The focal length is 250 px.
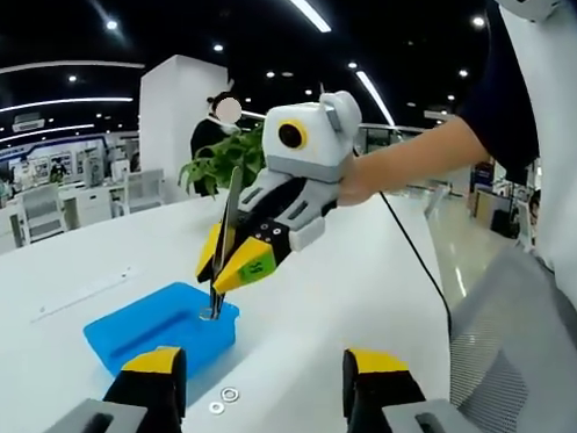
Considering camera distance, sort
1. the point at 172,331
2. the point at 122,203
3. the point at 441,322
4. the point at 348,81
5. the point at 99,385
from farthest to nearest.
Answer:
the point at 348,81 > the point at 122,203 > the point at 441,322 > the point at 172,331 > the point at 99,385

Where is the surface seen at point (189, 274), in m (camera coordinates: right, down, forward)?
(-0.197, 0.115, 0.452)

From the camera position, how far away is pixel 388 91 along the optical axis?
14.175 ft

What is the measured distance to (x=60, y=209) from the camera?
1566 mm

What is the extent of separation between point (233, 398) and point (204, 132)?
1.574m

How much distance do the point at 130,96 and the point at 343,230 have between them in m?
5.232

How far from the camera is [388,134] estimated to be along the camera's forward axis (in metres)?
5.170

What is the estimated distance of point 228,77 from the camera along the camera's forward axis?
3489 millimetres

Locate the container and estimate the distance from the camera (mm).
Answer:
(137, 333), 252 mm

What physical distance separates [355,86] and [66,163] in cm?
652.2

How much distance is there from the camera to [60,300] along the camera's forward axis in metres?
0.287

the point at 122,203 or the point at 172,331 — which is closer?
the point at 172,331

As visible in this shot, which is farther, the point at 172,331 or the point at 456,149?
the point at 172,331

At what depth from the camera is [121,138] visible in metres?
4.994

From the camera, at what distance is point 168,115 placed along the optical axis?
2808 millimetres

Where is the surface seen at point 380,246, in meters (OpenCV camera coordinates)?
(0.259, 0.080, 0.652)

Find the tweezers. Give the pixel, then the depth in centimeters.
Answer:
(226, 229), 17.0 centimeters

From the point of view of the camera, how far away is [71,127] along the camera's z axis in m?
3.708

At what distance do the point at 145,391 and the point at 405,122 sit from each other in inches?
247.22
